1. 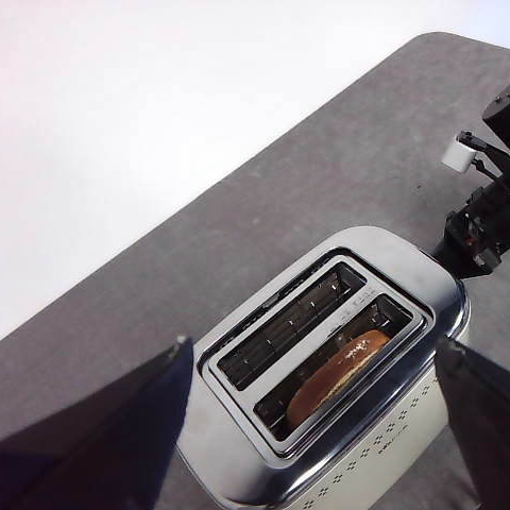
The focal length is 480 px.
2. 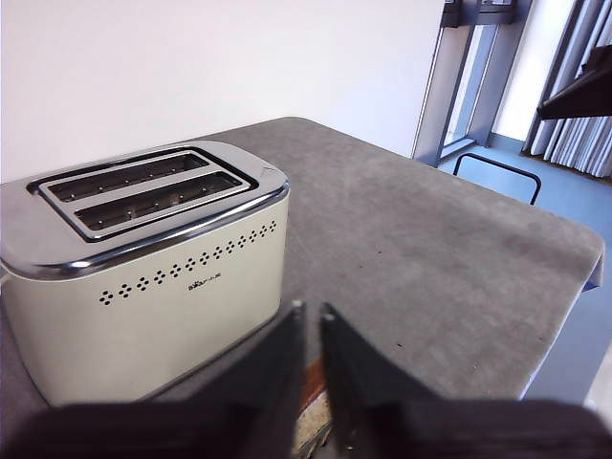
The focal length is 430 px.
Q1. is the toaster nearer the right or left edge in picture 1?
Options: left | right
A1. right

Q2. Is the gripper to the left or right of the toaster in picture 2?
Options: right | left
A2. right

